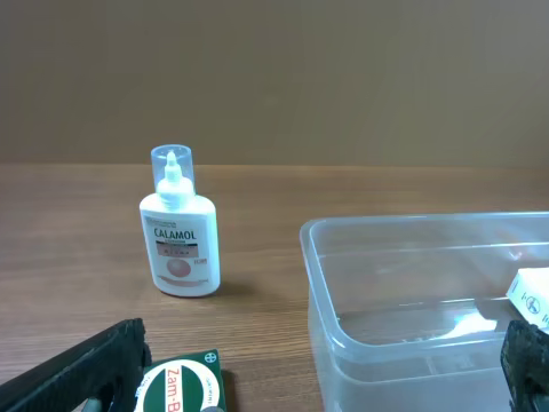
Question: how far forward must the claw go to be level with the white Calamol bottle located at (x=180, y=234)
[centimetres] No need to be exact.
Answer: About 19 centimetres, forward only.

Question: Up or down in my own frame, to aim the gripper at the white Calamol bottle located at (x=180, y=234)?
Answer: Move the gripper down.

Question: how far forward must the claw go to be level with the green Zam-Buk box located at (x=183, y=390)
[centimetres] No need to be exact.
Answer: About 9 centimetres, forward only.

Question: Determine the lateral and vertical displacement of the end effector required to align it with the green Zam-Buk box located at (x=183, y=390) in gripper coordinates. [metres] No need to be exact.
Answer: Move the gripper 0.09 metres to the left and 0.14 metres down.

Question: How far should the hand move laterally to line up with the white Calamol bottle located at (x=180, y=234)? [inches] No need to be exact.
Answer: Maybe 5 inches to the left.

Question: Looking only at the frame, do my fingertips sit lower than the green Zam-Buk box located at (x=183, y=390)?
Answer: No.

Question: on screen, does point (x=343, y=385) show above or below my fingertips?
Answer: Point (x=343, y=385) appears below the fingertips in the image.

